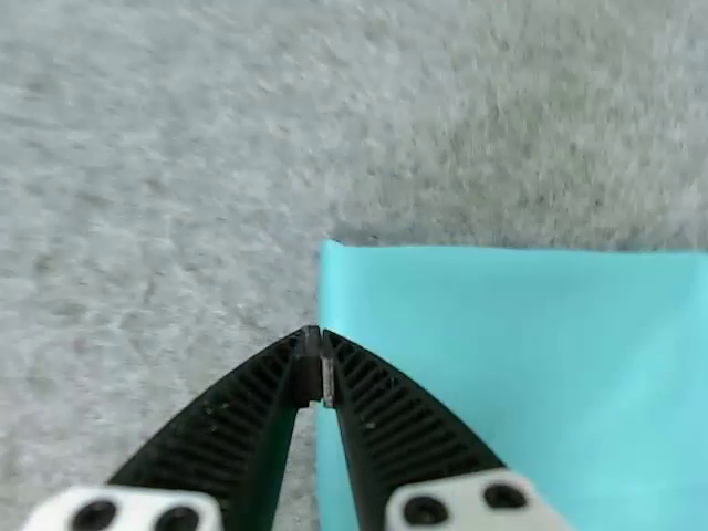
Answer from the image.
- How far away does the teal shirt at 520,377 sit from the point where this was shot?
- 7.7 inches.
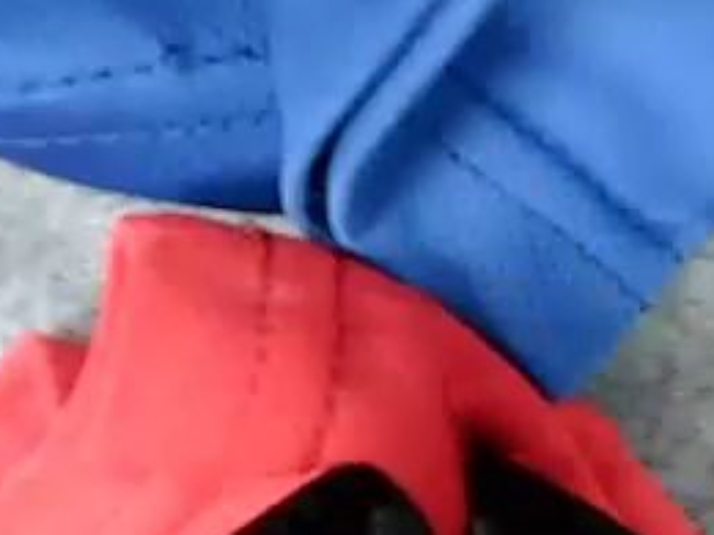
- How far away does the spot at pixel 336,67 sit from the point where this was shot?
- 3.7 inches.
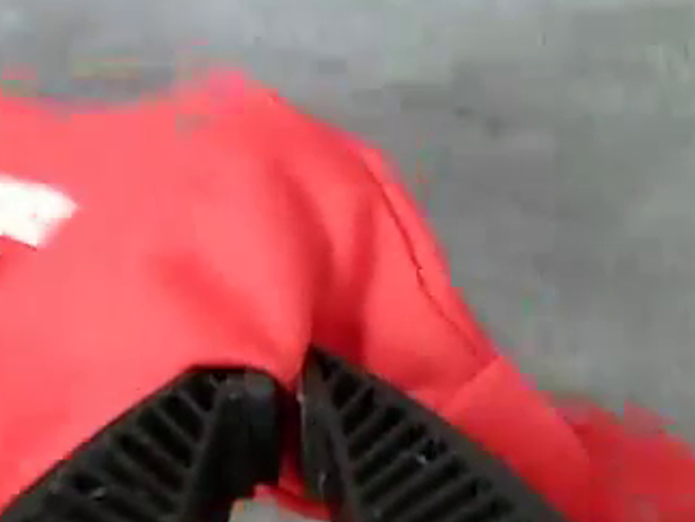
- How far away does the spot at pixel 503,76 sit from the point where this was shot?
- 11.6 inches.
